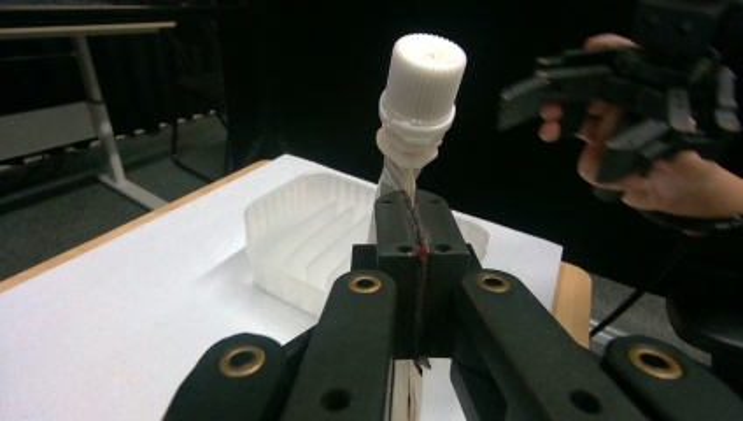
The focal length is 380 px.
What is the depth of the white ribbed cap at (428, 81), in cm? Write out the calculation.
True span: about 1.4 cm
Opposite edges: (389, 72), (457, 88)
Apparent span = sqrt((457 - 389)^2 + (88 - 72)^2) = 70 px
Distance = focal length * true span / apparent span = 380 * 1.4 / 70 = 7.6 cm
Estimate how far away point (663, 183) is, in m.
0.29
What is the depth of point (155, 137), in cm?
219.7
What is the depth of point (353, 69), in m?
1.16
